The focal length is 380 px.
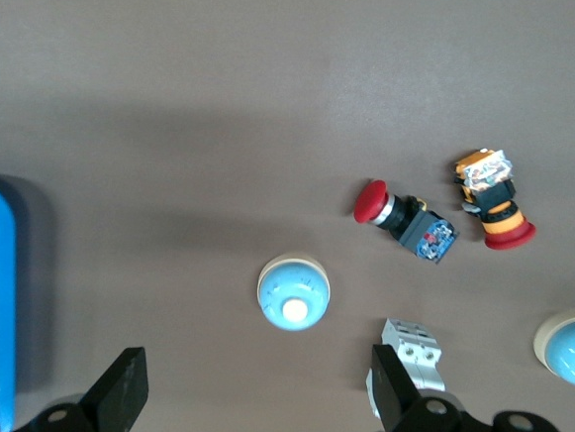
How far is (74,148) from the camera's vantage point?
31.5 cm

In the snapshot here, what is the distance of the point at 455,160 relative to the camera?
316mm

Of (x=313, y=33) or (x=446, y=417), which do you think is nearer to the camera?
(x=446, y=417)

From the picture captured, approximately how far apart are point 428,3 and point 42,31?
296 millimetres

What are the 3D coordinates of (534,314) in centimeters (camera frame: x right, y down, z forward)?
(22.9, 9.1, 35.4)

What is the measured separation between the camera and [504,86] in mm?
300

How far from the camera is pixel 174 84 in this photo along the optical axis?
0.301m

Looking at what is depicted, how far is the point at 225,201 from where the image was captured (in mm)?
327

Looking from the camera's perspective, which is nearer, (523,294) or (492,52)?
(492,52)

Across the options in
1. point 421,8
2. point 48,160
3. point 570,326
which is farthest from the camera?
point 570,326

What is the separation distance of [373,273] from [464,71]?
182 millimetres

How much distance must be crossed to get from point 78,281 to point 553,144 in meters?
0.427

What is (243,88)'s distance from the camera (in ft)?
0.990

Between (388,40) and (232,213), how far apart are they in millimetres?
186

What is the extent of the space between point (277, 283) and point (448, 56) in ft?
0.732

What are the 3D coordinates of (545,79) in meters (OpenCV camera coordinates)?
(0.203, -0.107, 0.299)

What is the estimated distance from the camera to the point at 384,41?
0.292 m

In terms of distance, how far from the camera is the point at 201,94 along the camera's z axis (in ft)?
0.995

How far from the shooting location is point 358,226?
332 millimetres

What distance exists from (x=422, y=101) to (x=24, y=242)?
0.362m

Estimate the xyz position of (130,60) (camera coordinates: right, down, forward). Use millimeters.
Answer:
(-124, -122, 297)

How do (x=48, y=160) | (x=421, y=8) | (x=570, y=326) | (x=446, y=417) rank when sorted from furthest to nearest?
(x=570, y=326) → (x=48, y=160) → (x=421, y=8) → (x=446, y=417)
